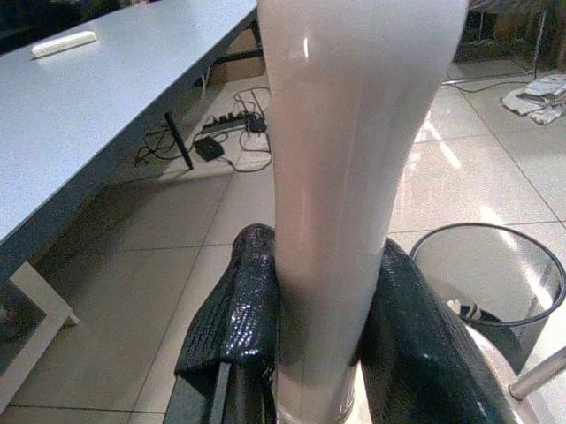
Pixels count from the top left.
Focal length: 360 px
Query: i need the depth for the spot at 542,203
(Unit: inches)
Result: 38.3 in
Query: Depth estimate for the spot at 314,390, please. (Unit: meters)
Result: 0.082 m
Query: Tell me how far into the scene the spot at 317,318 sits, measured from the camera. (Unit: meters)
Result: 0.069 m
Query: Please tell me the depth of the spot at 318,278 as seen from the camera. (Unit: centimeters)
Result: 6.3 cm
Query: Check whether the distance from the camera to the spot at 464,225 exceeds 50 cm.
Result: Yep
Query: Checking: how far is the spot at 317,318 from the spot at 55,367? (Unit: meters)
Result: 1.062 m
